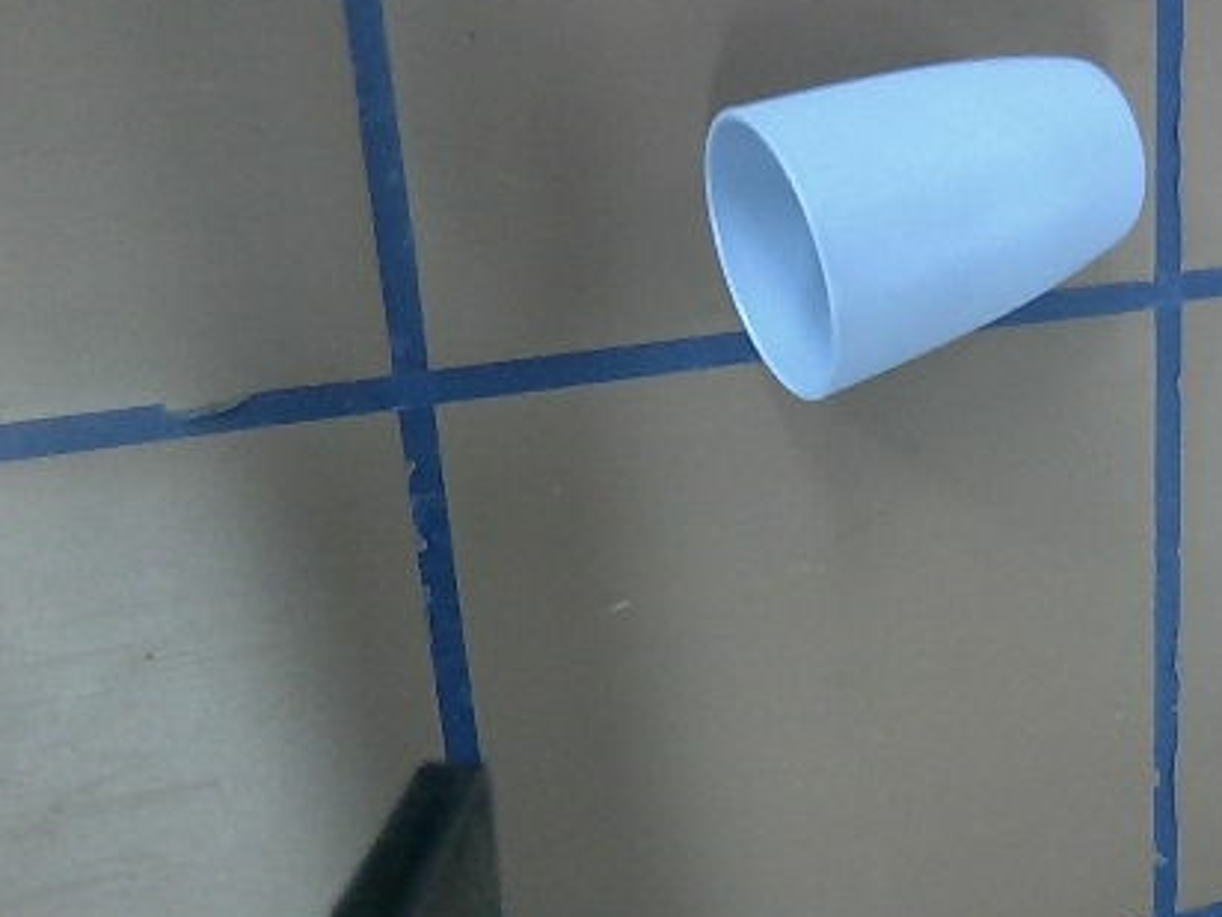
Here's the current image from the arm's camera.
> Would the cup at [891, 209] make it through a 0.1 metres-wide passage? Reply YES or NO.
YES
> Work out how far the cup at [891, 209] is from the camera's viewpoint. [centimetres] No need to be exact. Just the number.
34
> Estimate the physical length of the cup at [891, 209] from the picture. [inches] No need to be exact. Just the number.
5
